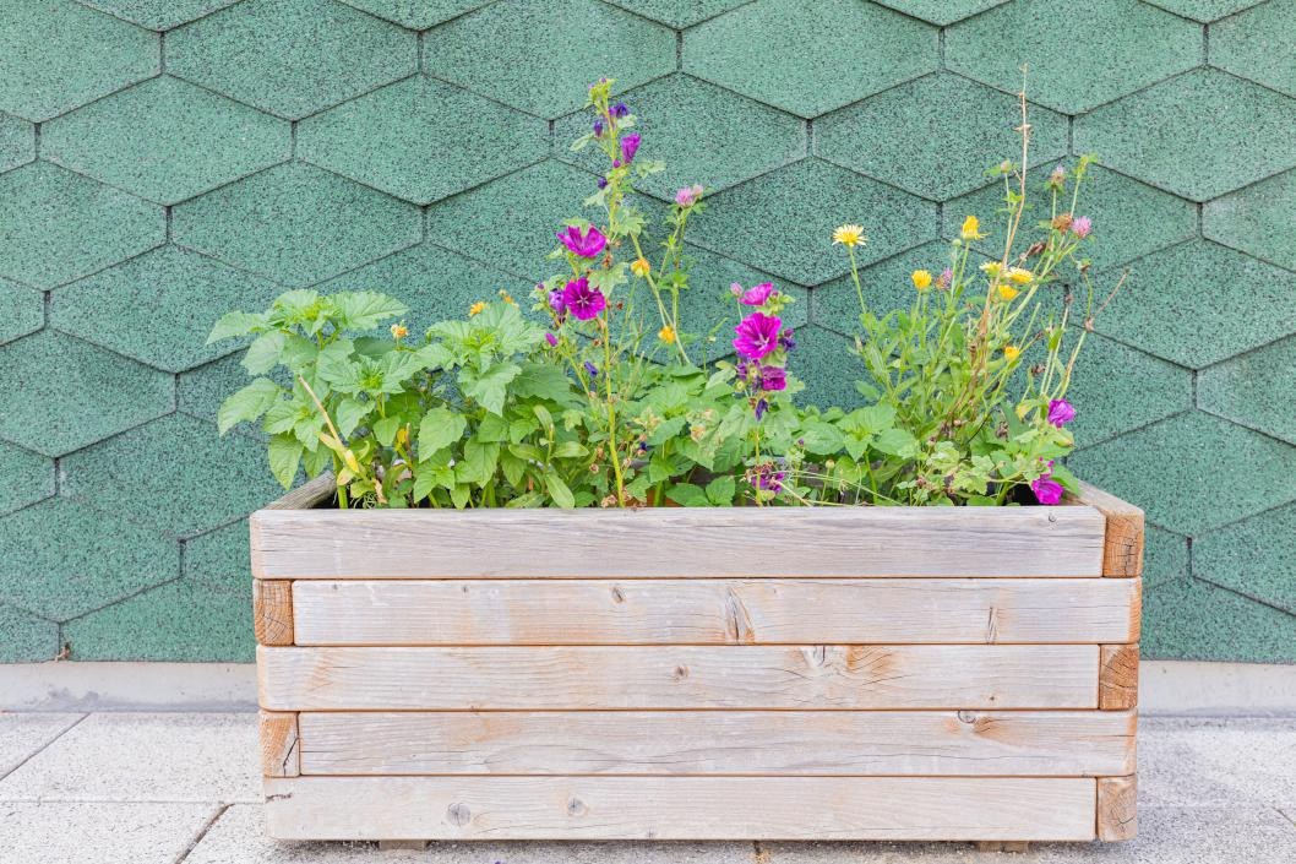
What depth does the camera see the wooden planter box at? Round it. about 1.5 m
how long the hexagonal shingle tile at pixel (x=693, y=140) is? Round it. about 0.4 m
If you measured the wooden planter box with a tape, what would you get along its longest side? Round it. about 1.0 m
